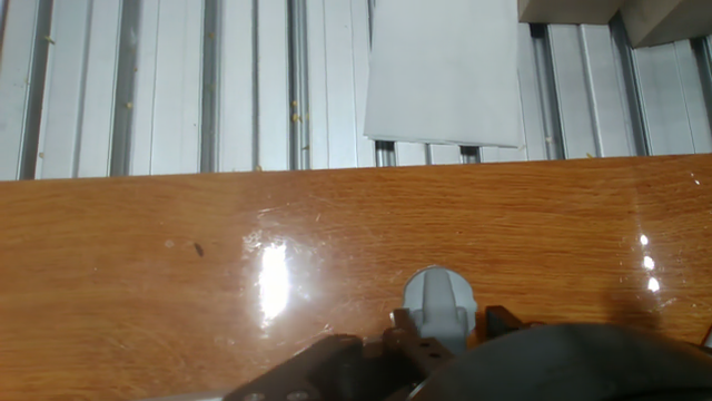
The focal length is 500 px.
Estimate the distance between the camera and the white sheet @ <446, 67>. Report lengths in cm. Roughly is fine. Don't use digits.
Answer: Twenty-eight centimetres.
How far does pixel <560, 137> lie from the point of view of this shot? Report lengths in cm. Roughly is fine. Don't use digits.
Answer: Twenty-seven centimetres.
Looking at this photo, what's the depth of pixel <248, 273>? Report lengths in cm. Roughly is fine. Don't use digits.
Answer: Twenty-five centimetres.
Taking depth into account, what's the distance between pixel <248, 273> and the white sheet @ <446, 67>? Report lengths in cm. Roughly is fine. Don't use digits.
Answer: Fifteen centimetres.
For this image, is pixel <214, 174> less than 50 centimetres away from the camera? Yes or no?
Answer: Yes.
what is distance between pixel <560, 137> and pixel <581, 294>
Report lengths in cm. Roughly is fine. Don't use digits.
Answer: Eight centimetres.
